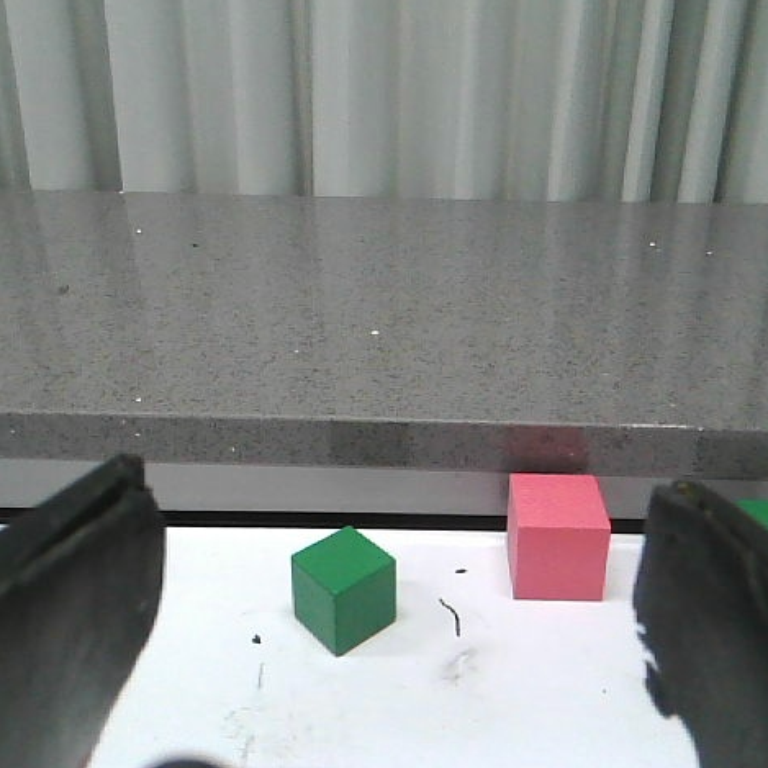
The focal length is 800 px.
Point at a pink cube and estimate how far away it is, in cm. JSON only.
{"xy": [559, 528], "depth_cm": 51.3}
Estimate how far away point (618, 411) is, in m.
0.579
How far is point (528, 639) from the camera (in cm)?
50.7
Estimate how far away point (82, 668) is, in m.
0.088
